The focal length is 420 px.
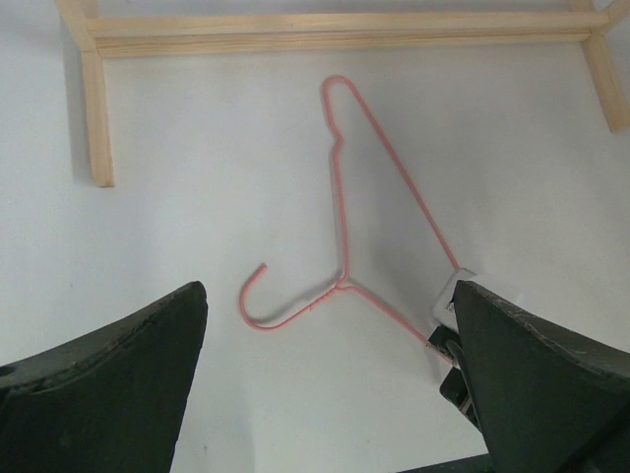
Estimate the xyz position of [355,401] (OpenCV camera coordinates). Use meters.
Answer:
(0.039, 0.155, 0.396)

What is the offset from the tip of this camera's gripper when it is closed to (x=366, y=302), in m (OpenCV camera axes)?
(0.046, 0.047, 0.269)

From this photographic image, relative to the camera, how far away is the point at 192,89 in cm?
43.4

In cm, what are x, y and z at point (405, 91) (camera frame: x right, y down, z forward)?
(10.3, -16.6, 47.7)

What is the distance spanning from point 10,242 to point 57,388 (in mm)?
378

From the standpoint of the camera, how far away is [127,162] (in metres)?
0.41

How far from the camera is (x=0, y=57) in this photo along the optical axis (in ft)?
1.34

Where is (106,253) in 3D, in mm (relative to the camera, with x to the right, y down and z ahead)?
(-187, 15, 387)

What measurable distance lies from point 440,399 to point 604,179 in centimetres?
34.2

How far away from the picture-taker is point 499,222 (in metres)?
0.46

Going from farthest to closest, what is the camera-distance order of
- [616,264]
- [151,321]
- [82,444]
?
[616,264]
[151,321]
[82,444]

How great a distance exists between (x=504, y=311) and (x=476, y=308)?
0.054 feet

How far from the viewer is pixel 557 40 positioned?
0.53 meters

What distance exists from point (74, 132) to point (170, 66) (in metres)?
0.11

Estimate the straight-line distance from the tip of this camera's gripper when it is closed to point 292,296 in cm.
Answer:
26.2

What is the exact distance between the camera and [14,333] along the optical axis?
361 millimetres

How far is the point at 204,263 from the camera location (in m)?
0.40

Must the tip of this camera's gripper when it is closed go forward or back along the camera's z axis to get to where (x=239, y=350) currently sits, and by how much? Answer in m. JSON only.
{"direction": "forward", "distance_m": 0.239}

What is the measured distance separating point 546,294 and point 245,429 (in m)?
0.34

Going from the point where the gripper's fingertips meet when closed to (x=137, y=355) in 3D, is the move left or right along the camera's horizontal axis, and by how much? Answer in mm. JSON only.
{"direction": "left", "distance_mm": 46}

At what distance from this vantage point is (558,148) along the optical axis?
1.641 feet

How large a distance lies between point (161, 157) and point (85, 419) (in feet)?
1.21

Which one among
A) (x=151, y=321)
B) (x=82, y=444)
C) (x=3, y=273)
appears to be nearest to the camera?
(x=82, y=444)

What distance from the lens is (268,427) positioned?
0.38 meters

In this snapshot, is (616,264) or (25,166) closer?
(25,166)

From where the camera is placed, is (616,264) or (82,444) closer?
(82,444)

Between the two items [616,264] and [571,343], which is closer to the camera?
[571,343]
